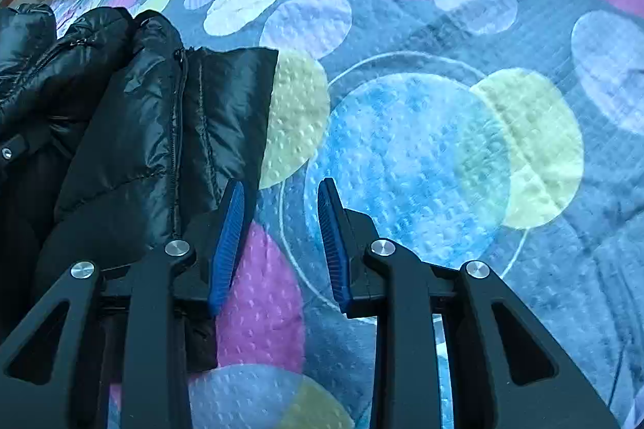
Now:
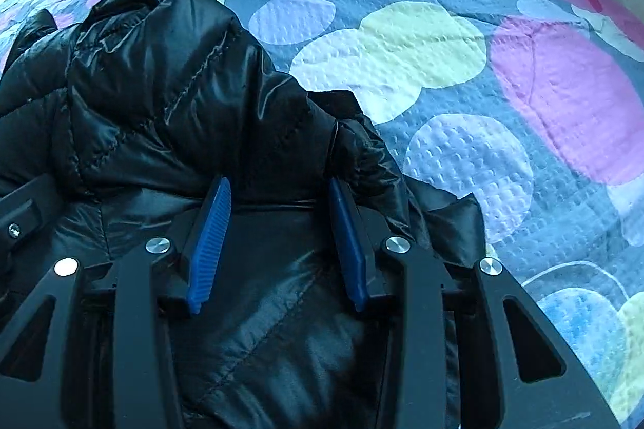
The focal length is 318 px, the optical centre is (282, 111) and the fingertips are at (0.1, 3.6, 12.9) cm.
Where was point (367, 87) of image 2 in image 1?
[245, 7]
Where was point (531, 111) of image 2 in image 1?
out of view
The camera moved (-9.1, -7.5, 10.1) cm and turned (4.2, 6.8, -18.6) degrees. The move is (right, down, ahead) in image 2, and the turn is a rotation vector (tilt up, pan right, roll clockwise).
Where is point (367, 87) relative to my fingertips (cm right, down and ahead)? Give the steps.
Same point in image 1: (245, 7)
Lens distortion: small
Without the rotation = (245, 7) rotated by (-4.2, -6.8, 18.6) degrees = (239, 18)
Shift in x = 239 - 367 = -128 px
Pixels from centre = 239 - 282 = -43 px
Depth = (focal length × move right - pixels from centre × move ahead) / shift = (318 × (-9.1) - (-43) × 10.1) / (-128) = (-2893.8 - (-434.3)) / (-128) = -2459.5 / (-128) = 19.2 cm
Right of the camera ≈ 5.3 cm
Down from the camera ≈ -1.5 cm
From the fingertips = (right, down, depth) - fingertips = (5.3, -1.5, 19.2) - (0.1, 3.6, 12.9) = (5.2, -5.1, 6.3) cm
Between the fingers? no
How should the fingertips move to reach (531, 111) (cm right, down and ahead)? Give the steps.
Same point in image 1: out of view, so can't triangulate
Estimated depth ≈ 15.4 cm
Right of the camera ≈ 15.7 cm
Down from the camera ≈ 0.0 cm
From the fingertips = (right, down, depth) - fingertips = (15.7, 0.0, 15.4) - (0.1, 3.6, 12.9) = (15.6, -3.6, 2.5) cm
Between the fingers? no
